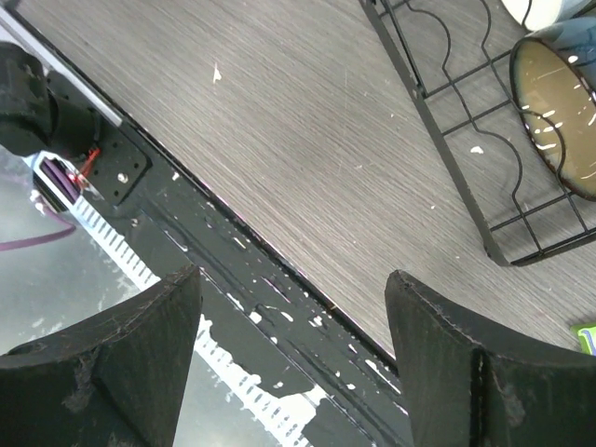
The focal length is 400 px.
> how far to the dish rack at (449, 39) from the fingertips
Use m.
Roughly 0.323 m
